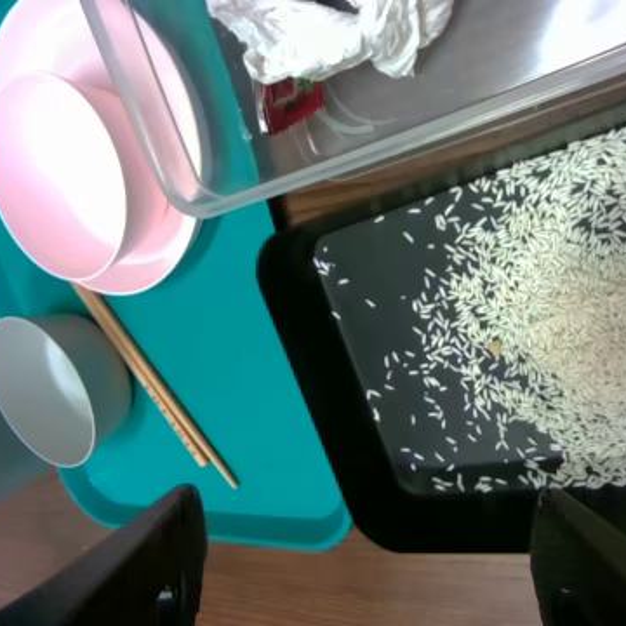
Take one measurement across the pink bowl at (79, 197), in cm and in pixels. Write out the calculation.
Real size ≈ 12.3 cm
Opposite edges: (22, 77), (110, 266)
Size in the image = √((110 − 22)² + (266 − 77)²) = 208 px
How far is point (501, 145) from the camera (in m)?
0.248
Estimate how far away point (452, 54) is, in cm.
25.1
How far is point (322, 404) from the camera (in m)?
0.318
